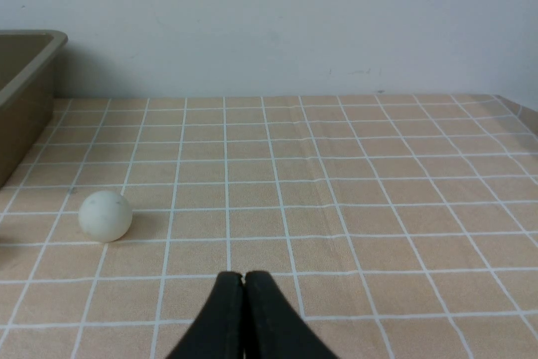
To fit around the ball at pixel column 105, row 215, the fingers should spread 1.5 in.
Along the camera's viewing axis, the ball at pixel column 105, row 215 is 13.2 in out.
